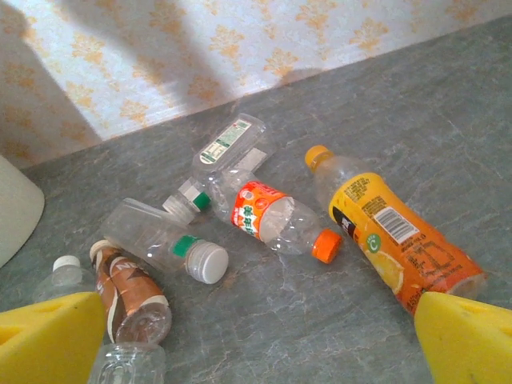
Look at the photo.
Is the red-label bottle at pixel x=272, y=218 located right or left of the gripper in the camera view?

right

The red-label bottle at pixel x=272, y=218 is the destination. Which way should the orange bottle at pixel x=392, y=240 be pushed: left or right?

left

Would the fingertips undershoot the level of the orange bottle at pixel x=392, y=240 were the gripper moved 60 millimeters forward along its axis? Answer yes or no.

yes

